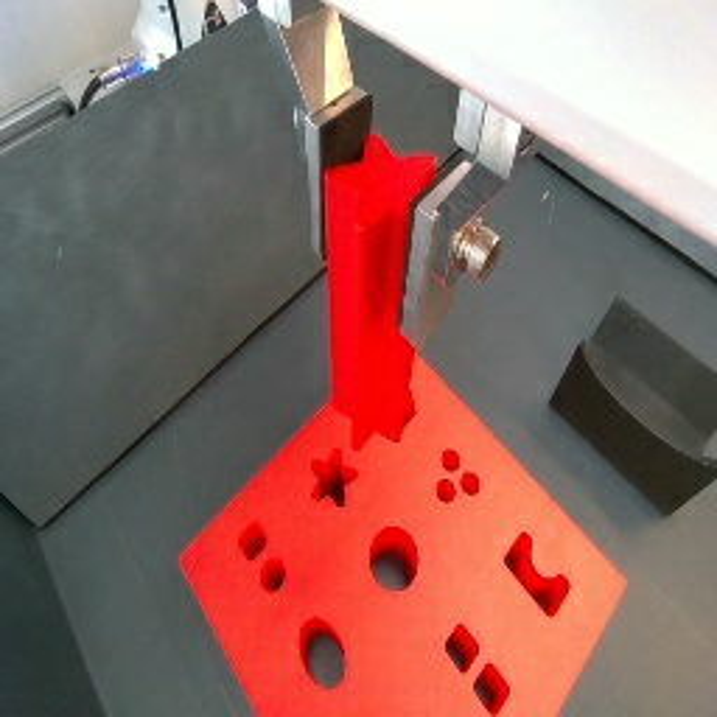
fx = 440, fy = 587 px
From the lens, the spot at pixel 575,589 is about 31 centimetres away.
The camera is separated from the spot at pixel 121,96 by 38 centimetres.
Ranking the spot at pixel 365,40 and the spot at pixel 23,401 by depth, the farther comes out as the spot at pixel 365,40.
The spot at pixel 35,259 lies at roughly 36 centimetres from the camera.
Between the spot at pixel 205,65 and the spot at pixel 575,589, the distance is 46 centimetres.
